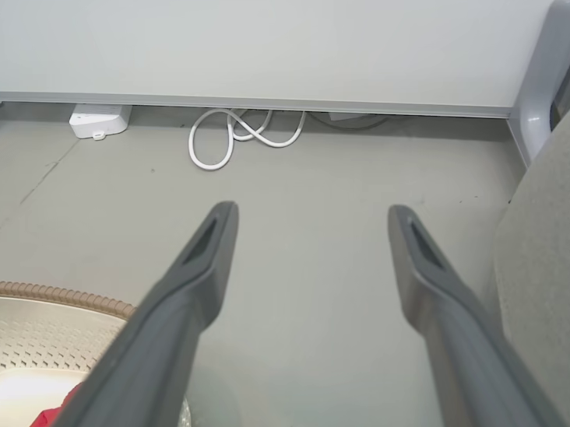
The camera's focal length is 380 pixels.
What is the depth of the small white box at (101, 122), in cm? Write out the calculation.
True size ≈ 9.9 cm
Edge pixels: (69, 121), (128, 123)
Size in pixels = √((128 - 69)² + (123 - 121)²) = 59 px
Depth = focal length × true size / size in pixels = 380 × 9.9 / 59 = 63.8 cm
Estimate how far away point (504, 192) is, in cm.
54.6
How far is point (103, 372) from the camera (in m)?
0.061
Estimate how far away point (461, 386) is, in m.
0.062
